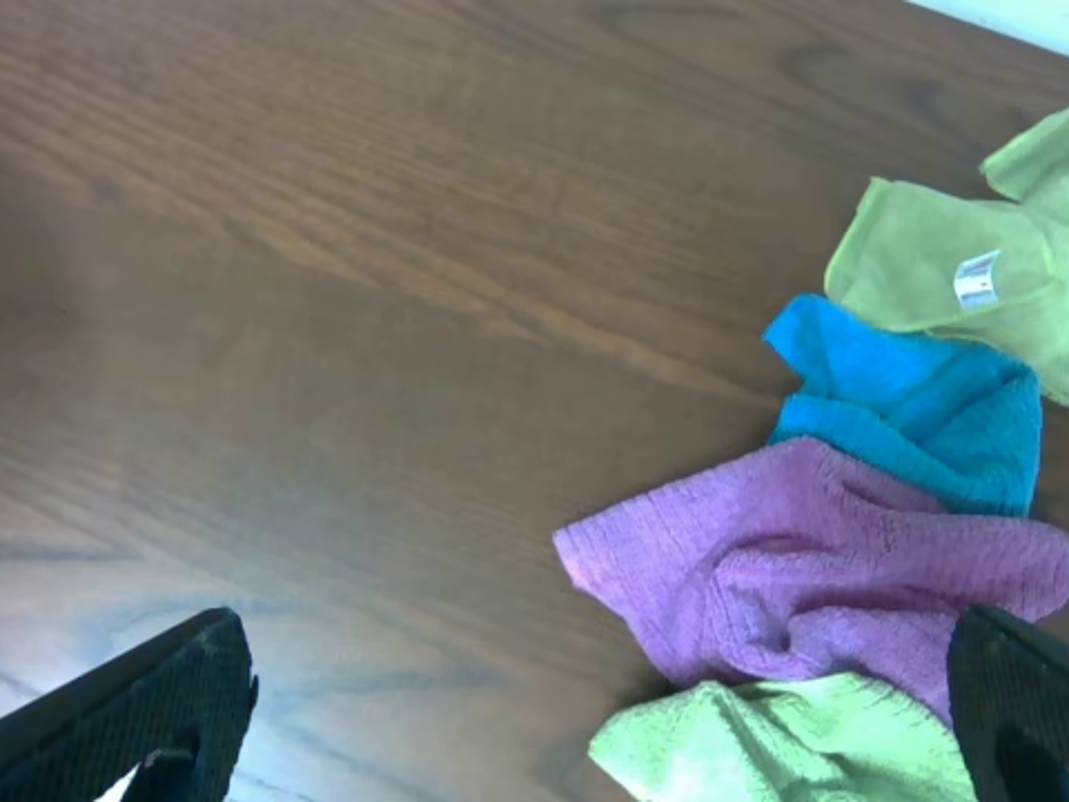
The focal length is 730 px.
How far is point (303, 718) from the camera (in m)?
0.352
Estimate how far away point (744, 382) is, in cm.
42.7
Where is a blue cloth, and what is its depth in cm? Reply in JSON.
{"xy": [918, 402], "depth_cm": 41.1}
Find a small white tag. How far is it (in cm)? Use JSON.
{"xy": [974, 286], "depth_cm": 41.6}
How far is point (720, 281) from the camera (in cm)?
44.4
